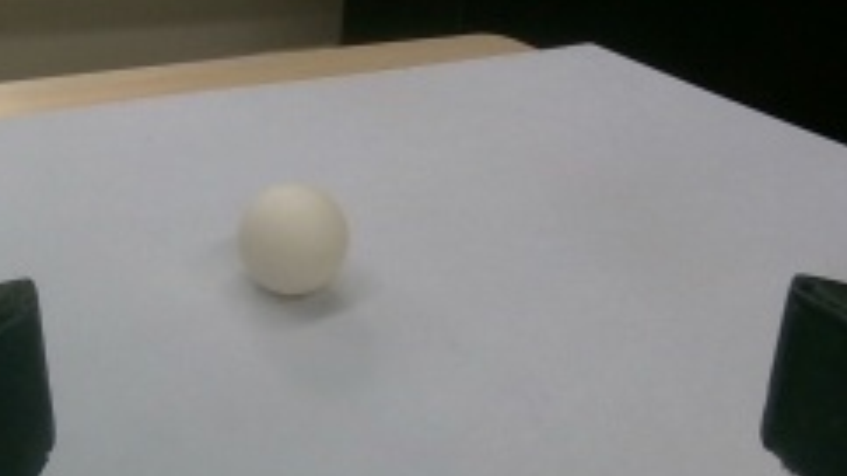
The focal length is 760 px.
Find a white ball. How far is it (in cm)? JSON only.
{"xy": [295, 229], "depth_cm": 25.9}
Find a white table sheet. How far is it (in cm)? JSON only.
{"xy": [425, 474], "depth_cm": 21.7}
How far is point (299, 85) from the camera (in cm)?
45.5
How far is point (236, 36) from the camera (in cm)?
169.5
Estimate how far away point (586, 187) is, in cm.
38.8
